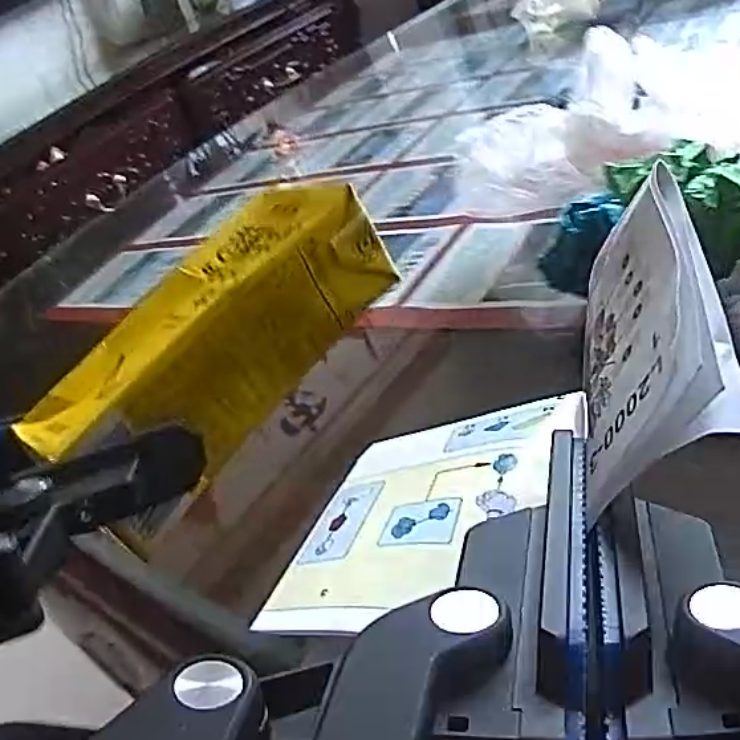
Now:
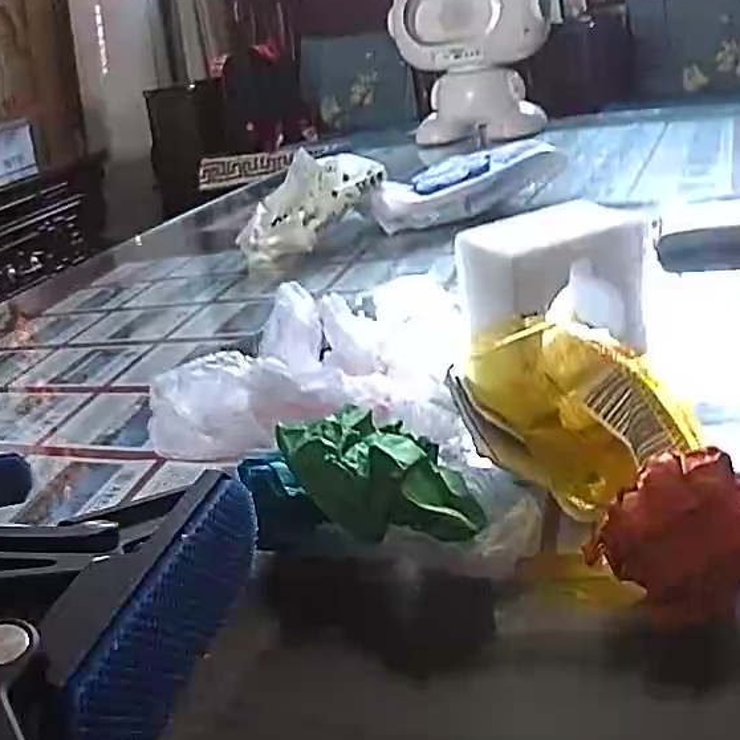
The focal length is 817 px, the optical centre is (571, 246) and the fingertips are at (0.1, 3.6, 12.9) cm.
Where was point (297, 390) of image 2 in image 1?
[619, 134]
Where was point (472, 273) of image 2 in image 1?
out of view
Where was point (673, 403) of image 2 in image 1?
out of view
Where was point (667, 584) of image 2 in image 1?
out of view
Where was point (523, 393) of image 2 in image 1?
out of view
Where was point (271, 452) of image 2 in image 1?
[599, 195]
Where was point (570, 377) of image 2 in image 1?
out of view
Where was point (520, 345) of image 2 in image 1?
out of view
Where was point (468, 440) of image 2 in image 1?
out of view
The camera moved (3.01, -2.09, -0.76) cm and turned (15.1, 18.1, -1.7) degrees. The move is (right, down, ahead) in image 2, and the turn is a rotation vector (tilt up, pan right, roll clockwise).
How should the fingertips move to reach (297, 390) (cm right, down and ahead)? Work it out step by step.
Same point in image 1: (619, 134)
Lens distortion: too large to triangulate
Depth by eye ≈ 32.3 cm
Right of the camera ≈ -11.4 cm
Down from the camera ≈ 6.0 cm
Offset = (right, down, depth) − fingertips = (-11.4, 6.0, 32.3) − (0.1, 3.6, 12.9) = (-11.5, 2.4, 19.4) cm
Between the fingers? no
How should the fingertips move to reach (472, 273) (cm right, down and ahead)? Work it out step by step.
Same point in image 1: out of view, so can't triangulate
Depth by eye ≈ 37.7 cm
Right of the camera = (x − centre x) × depth ÷ focal length = (472 − 571) × 37.7 ÷ 817 = -4.6 cm
Down from the camera = (y − centre y) × depth ÷ focal length = (273 − 246) × 37.7 ÷ 817 = 1.2 cm
Offset = (right, down, depth) − fingertips = (-4.6, 1.2, 37.7) − (0.1, 3.6, 12.9) = (-4.7, -2.4, 24.8) cm
Between the fingers? no
